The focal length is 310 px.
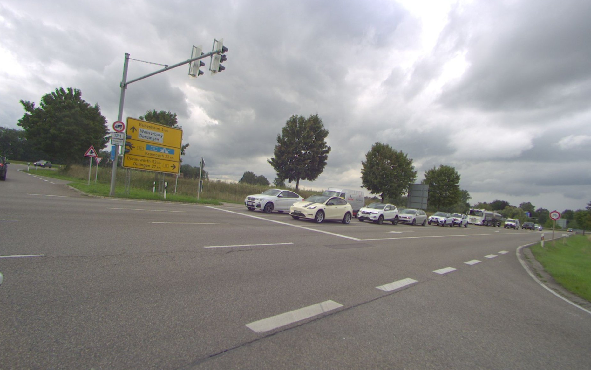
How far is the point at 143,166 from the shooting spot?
18.8 meters

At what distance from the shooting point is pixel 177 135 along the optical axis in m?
20.3

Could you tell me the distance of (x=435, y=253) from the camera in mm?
11342

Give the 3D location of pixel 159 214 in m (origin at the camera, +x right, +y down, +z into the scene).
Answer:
(-5.20, 1.09, 12.01)

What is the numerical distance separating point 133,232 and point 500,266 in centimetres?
1113

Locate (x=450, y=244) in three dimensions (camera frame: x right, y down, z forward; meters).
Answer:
(7.40, 2.75, 14.83)

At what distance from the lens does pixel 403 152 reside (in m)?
49.8

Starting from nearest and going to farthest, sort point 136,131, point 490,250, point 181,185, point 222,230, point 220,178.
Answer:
1. point 222,230
2. point 490,250
3. point 136,131
4. point 181,185
5. point 220,178

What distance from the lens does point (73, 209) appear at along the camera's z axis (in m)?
10.3

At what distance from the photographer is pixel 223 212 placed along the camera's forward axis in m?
16.6

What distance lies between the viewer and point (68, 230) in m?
7.09

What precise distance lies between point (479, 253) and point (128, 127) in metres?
18.9

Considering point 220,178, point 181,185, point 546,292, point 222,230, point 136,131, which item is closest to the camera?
point 546,292

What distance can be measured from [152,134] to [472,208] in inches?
2284

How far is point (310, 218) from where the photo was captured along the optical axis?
56.4 ft

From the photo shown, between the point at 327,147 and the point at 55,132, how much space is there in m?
33.6

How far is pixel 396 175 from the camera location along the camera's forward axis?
50.9 m

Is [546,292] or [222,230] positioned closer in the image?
[546,292]

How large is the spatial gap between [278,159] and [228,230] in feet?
93.9

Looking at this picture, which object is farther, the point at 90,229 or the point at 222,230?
the point at 222,230

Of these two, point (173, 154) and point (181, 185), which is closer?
point (173, 154)

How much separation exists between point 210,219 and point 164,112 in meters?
27.6

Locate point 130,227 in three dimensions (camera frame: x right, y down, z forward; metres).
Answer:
(-4.42, 1.09, 8.38)
